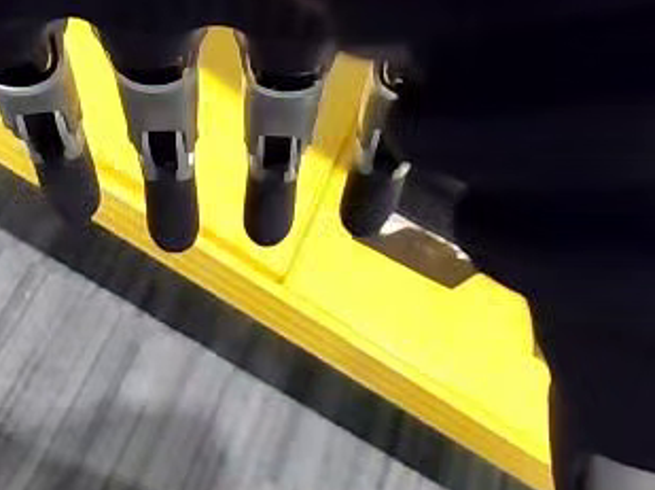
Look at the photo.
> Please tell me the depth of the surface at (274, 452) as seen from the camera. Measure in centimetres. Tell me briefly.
That's 62 centimeters.
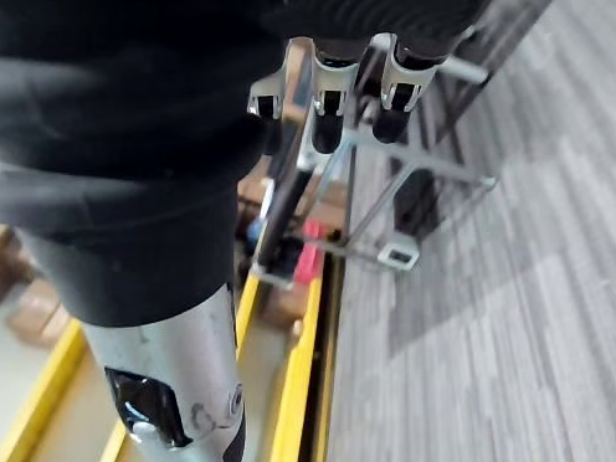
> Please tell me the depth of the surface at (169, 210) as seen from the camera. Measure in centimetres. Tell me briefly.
That's 6 centimeters.
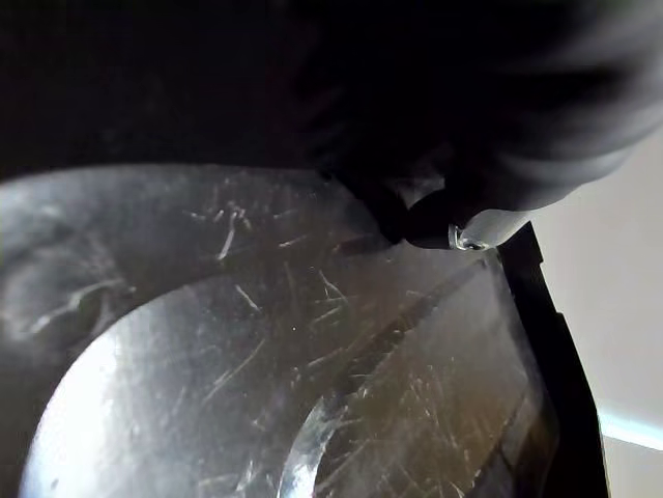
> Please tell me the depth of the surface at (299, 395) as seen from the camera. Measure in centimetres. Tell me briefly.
That's 10 centimeters.
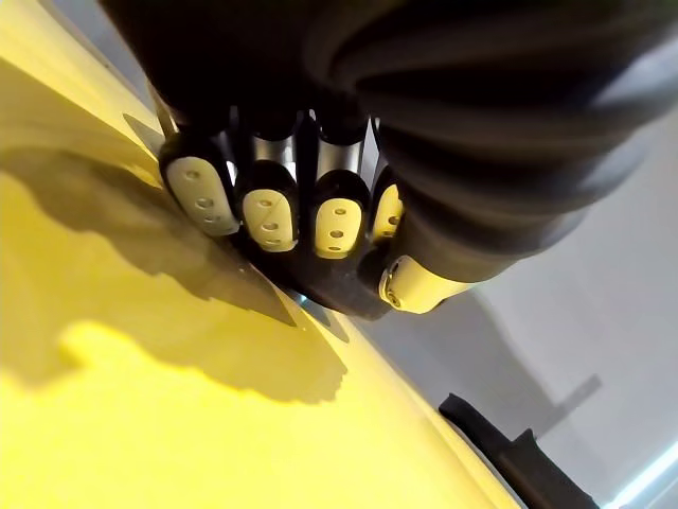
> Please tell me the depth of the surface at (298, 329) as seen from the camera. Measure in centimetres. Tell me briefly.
That's 12 centimeters.
